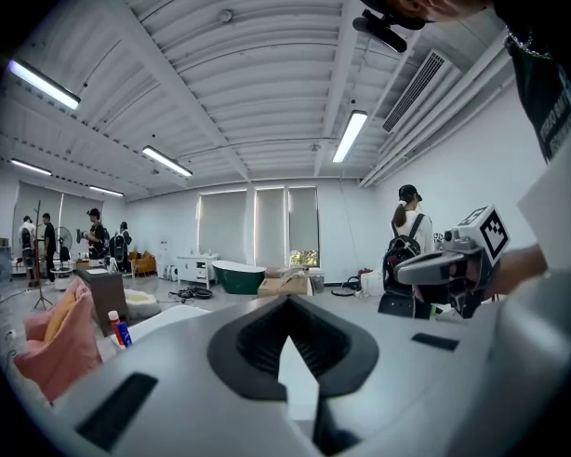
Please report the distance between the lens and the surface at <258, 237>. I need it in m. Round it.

3.72 metres

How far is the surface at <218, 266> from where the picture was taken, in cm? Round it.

290 centimetres

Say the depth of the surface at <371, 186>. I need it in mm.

3398 millimetres

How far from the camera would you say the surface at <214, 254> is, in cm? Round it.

359 centimetres

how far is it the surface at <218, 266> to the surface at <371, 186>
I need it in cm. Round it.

438 centimetres

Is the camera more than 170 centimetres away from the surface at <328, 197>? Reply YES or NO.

YES

